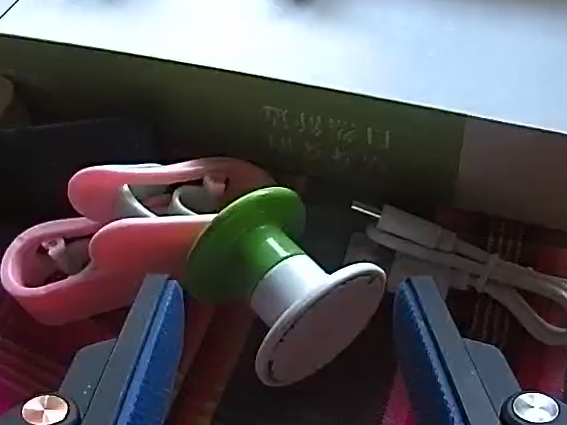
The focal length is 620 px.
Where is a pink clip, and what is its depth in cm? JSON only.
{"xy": [134, 244], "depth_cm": 13.0}
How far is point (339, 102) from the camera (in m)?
0.142
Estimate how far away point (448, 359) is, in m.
0.089
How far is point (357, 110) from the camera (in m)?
0.143
